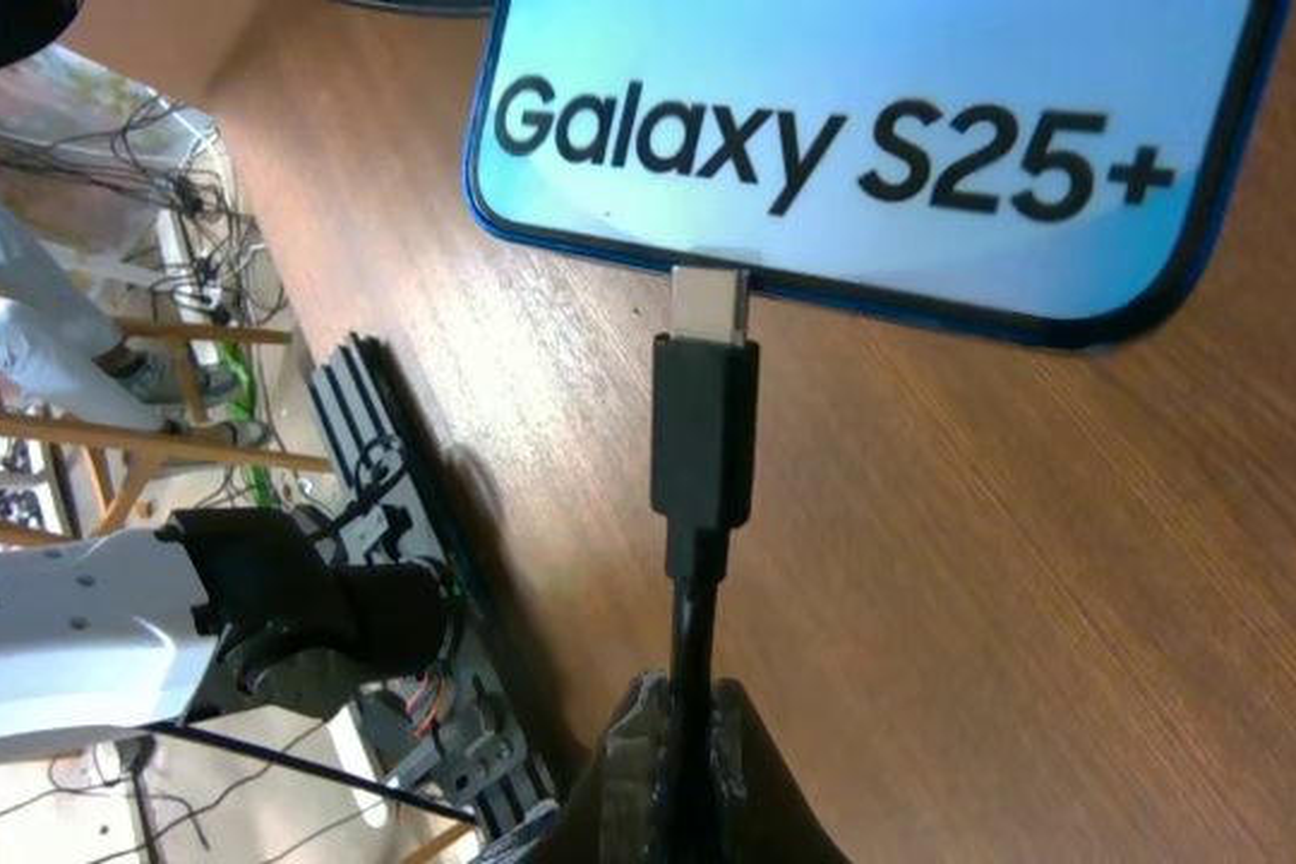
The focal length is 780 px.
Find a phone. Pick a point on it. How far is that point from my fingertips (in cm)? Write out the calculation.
Where the fingertips would meet: pixel (697, 716), depth: about 9.5 cm
Phone: pixel (850, 145), depth: about 6.9 cm
Ahead = object depth - fingertip depth = 6.9 - 9.5 = -2.6 cm
Right of the fingertips: about 1.4 cm
Down from the fingertips: about -6.0 cm
Straight-line distance = sqrt(ahead^2 + right^2 + down^2) = sqrt((-2.6)^2 + 1.4^2 + (-6.0)^2) = 6.7 cm
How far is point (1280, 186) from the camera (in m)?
0.289
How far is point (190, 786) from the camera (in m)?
1.891
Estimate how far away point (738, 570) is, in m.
0.379
